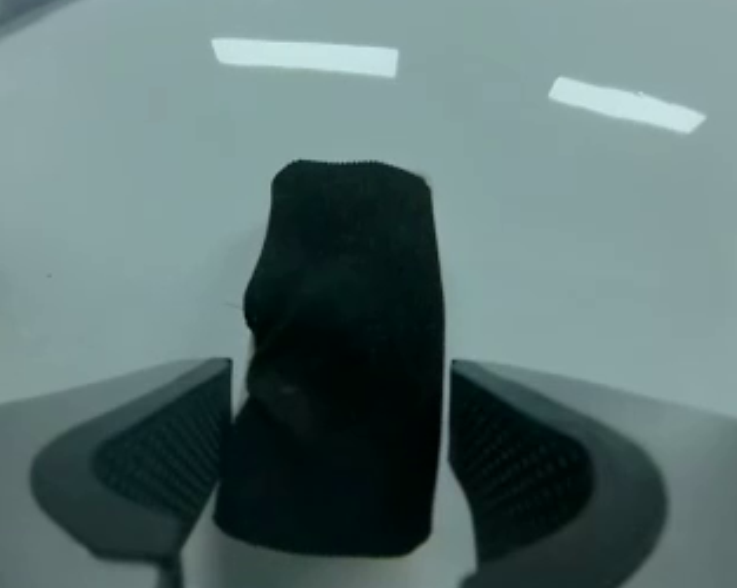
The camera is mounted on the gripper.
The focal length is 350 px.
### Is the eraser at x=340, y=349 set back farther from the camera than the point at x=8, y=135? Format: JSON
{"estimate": false}

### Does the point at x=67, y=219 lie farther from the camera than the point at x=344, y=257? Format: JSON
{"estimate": true}

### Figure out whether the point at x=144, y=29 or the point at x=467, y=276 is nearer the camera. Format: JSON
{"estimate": "point at x=467, y=276"}

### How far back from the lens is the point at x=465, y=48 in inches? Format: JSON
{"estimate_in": 5.9}

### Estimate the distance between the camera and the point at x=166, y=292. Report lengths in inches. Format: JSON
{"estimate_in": 4.9}

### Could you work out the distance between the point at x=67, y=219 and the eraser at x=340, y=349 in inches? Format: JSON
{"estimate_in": 5.6}

